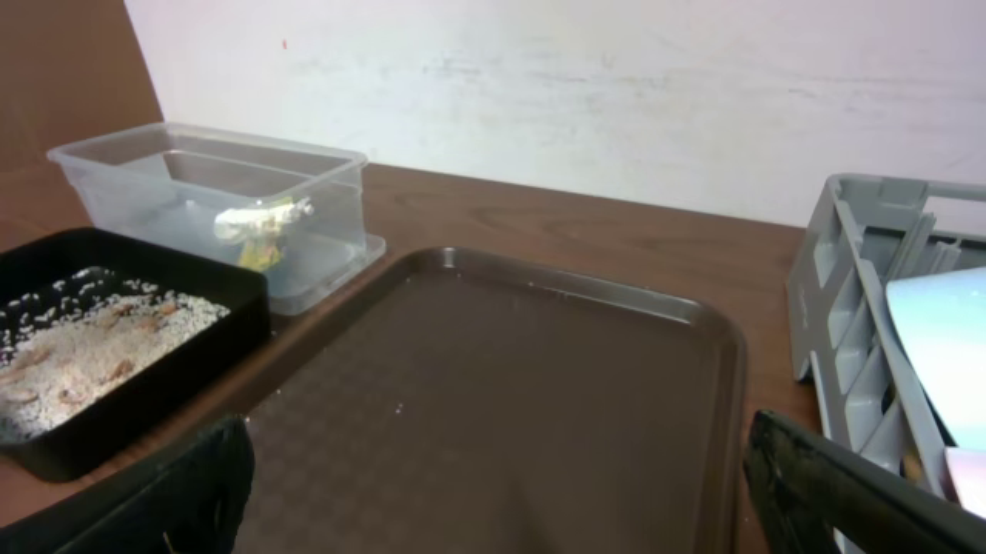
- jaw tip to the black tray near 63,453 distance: 12.0 inches
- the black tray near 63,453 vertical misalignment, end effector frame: down: 5.3 inches
